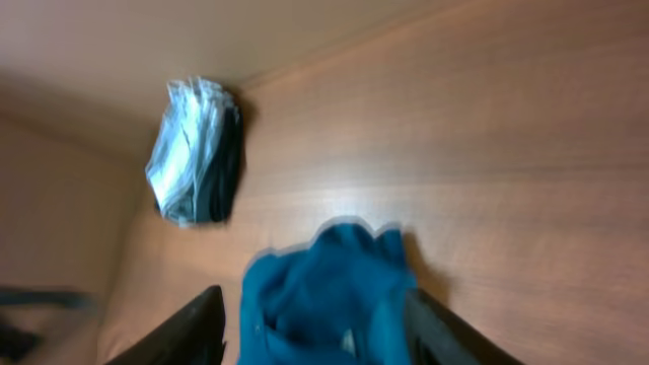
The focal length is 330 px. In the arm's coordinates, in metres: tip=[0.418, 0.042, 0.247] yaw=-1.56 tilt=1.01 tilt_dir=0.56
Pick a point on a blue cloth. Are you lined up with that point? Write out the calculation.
Blue cloth: at (326, 290)
Where the gripper would land if lowered vertically: (510, 310)
Offset right in the image ≈ -0.152 m
Offset up in the image ≈ 0.018 m
Image right, in the arm's axes = (cos(yaw), sin(yaw)) = (cos(-1.56), sin(-1.56)) = (0.011, -1.000)
Image up, in the arm's axes = (-sin(yaw), cos(yaw)) = (1.000, 0.011)
Move = offset right × image right + offset up × image up = -0.152 × (0.011, -1.000) + 0.018 × (1.000, 0.011) = (0.016, 0.152) m
Target = tip + move = (0.418, 0.042) + (0.016, 0.152) = (0.434, 0.194) m
Distance to move = √(0.016² + 0.152²) = 0.153 m
Lined up (within 0.02 m)? 0.153 ≥ 0.02, so no
